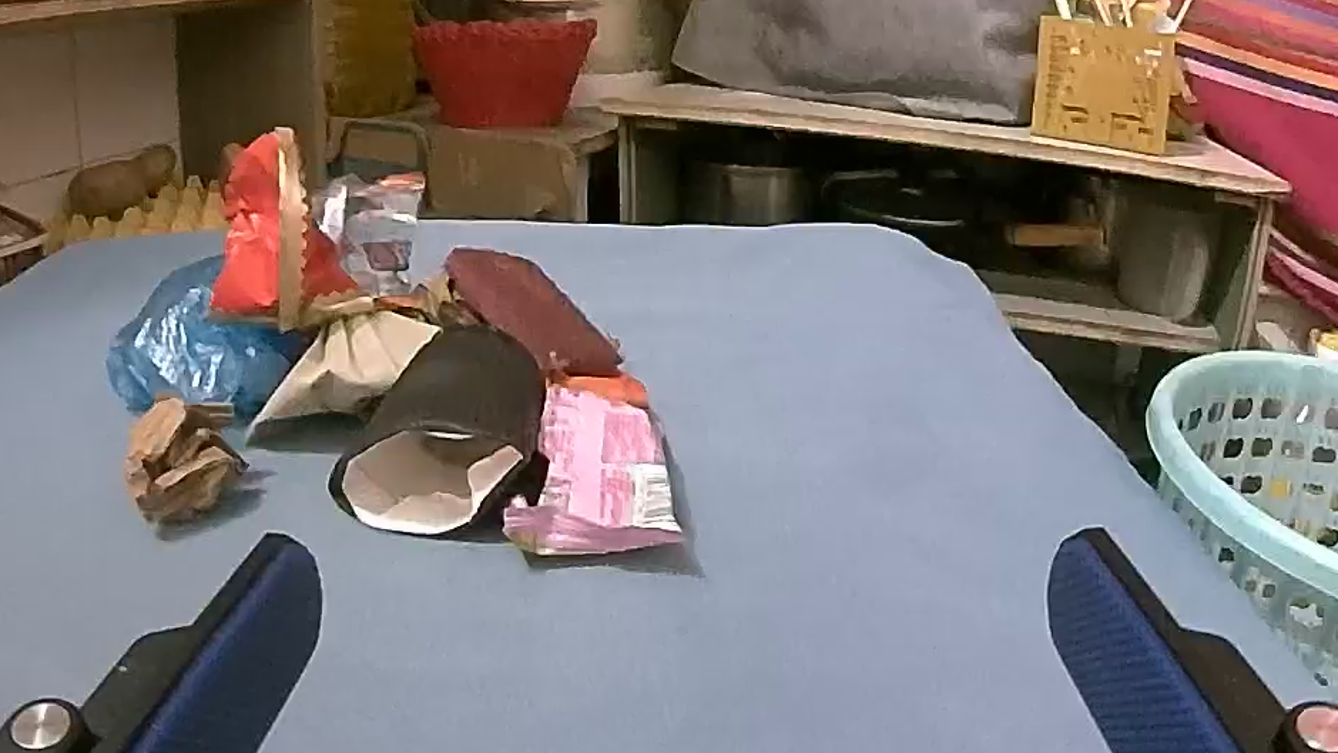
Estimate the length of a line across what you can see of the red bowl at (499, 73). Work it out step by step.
Actual size ≈ 18.2 cm
Edges: (426, 78), (578, 71)
Size in the image = √((578 − 426)² + (78 − 71)²) = 152 px
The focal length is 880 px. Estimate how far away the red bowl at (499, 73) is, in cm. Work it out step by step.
Depth = focal length × actual size / size in the image = 880 × 18.2 / 152 = 105.4 cm
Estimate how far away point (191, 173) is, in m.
1.07
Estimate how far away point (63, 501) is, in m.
0.30
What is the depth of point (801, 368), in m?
0.45
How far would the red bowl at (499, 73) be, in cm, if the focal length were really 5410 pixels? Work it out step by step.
Depth = focal length × actual size / size in the image = 5410 × 18.2 / 152 = 647.8 cm
